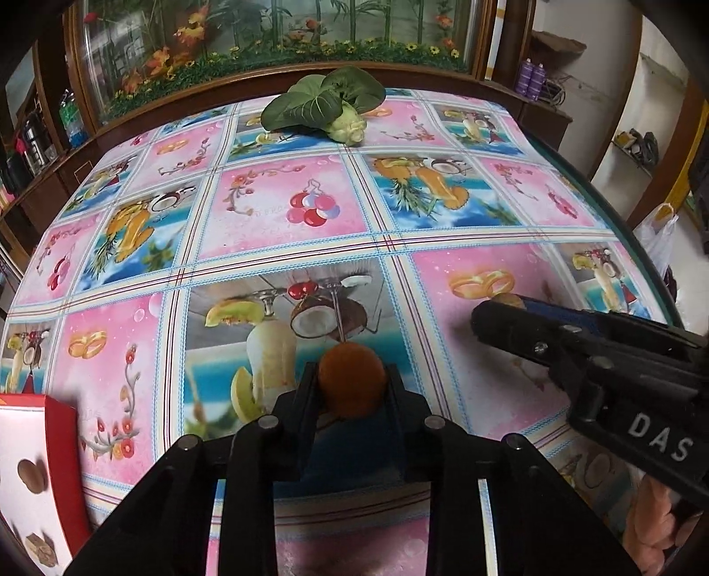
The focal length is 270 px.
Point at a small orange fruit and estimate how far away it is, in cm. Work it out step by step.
Location: (350, 379)
Edges: (338, 343), (366, 414)
Size in pixels = √((366 − 338)² + (414 − 343)²) = 76 px
Physical size ≈ 3.1 cm
Depth = focal length × physical size ÷ size in pixels = 270 × 3.1 ÷ 76 = 11.0 cm
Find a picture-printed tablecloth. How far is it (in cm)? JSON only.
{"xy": [311, 212], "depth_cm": 19.7}
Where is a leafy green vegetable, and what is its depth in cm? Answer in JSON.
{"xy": [324, 107], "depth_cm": 23.4}
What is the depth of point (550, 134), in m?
0.949
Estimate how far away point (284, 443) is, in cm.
7.1
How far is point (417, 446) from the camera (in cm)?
7.0
